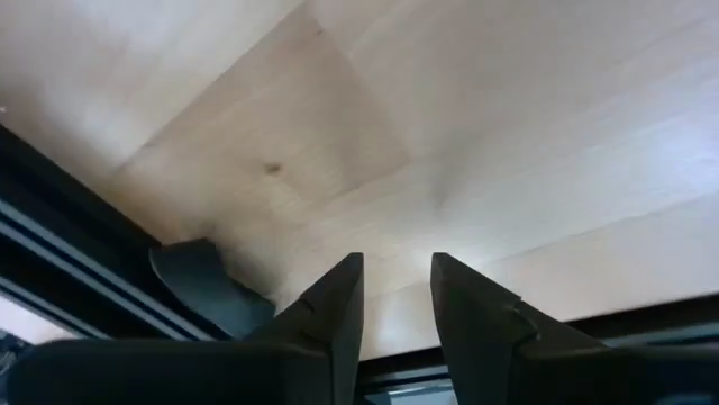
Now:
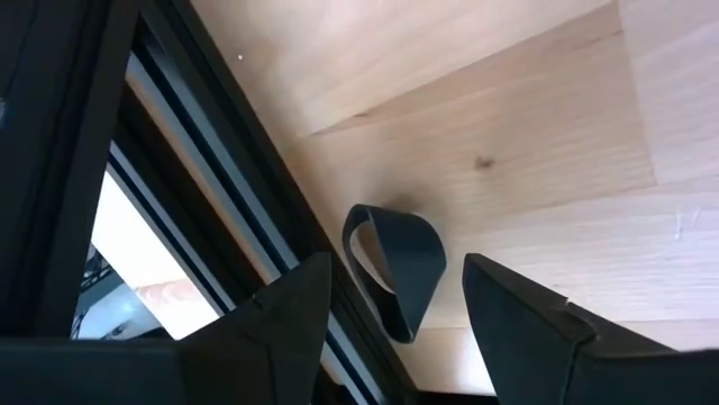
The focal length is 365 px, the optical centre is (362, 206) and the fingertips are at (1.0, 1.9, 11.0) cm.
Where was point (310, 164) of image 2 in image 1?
[129, 195]
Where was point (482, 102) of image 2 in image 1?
[245, 113]
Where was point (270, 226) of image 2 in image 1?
[91, 263]
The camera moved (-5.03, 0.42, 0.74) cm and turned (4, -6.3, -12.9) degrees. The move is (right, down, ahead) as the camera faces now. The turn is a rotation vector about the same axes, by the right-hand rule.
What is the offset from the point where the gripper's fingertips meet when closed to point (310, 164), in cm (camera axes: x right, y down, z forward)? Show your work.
In image 1: (129, 195)
Lens distortion: small
Corrected for the turn = (129, 195) rotated by (-4, 6.3, 12.9) degrees = (187, 176)
Parallax in x = 187 - 310 = -123 px
Pixels from centre = 187 - 362 = -175 px
Depth = (focal length * move right - pixels from centre * move ahead) / parallax = (365 * (-5.03) - (-175) * 0.74) / (-123) = (-1835.95 - (-129.5)) / (-123) = -1706.45 / (-123) = 13.9 cm
Right of the camera = (x - centre x) * depth / focal length = (310 - 362) * 13.9 / 365 = -2.0 cm
Down from the camera = (y - centre y) * depth / focal length = (164 - 206) * 13.9 / 365 = -1.6 cm
From the fingertips = (right, down, depth) - fingertips = (-2.0, -1.6, 13.9) - (1.0, 1.9, 11.0) = (-3.0, -3.5, 2.9) cm
Between the fingers? no
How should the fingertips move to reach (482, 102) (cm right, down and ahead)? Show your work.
In image 1: (245, 113)
Lens distortion: small
Corrected for the turn = (245, 113) rotated by (-4, 6.3, 12.9) degrees = (309, 123)
Parallax in x = 309 - 482 = -173 px
Pixels from centre = 309 - 362 = -53 px
Depth = (focal length * move right - pixels from centre * move ahead) / parallax = (365 * (-5.03) - (-53) * 0.74) / (-173) = (-1835.95 - (-39.22)) / (-173) = -1796.73 / (-173) = 10.4 cm
Right of the camera = (x - centre x) * depth / focal length = (482 - 362) * 10.4 / 365 = 3.4 cm
Down from the camera = (y - centre y) * depth / focal length = (102 - 206) * 10.4 / 365 = -3.0 cm
From the fingertips = (right, down, depth) - fingertips = (3.4, -3.0, 10.4) - (1.0, 1.9, 11.0) = (2.4, -4.9, -0.6) cm
Between the fingers? no
